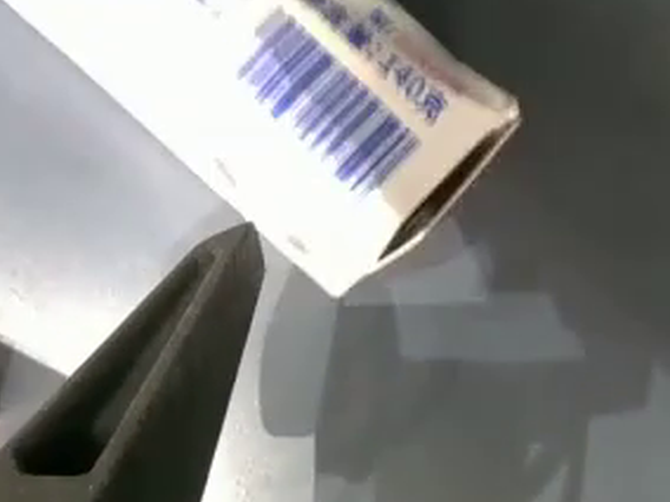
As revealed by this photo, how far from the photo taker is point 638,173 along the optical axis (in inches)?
8.35

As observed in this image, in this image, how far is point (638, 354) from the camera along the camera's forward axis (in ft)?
0.663

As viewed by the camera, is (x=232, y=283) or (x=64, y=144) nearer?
(x=232, y=283)

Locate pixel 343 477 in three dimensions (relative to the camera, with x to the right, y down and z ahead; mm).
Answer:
(2, 54, 189)

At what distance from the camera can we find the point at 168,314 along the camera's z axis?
0.111 metres

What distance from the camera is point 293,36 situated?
141mm

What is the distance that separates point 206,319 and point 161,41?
5.3 centimetres

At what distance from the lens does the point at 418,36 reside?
0.483 ft

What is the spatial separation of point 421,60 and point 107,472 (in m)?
0.090

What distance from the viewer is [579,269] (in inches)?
8.07

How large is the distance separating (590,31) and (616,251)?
0.065m

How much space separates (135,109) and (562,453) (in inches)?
5.18

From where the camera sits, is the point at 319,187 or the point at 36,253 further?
the point at 36,253

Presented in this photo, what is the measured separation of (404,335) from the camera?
0.646 feet

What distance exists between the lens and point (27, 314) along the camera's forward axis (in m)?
0.191

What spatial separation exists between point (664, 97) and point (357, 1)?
0.381 ft

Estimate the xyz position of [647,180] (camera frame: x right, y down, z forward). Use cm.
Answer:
(8.8, -2.0, 21.2)

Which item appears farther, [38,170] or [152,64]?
[38,170]

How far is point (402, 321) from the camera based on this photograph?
19.8 cm

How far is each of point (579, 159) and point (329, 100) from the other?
0.098 m

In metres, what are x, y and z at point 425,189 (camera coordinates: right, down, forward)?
(0.016, -0.011, 0.139)
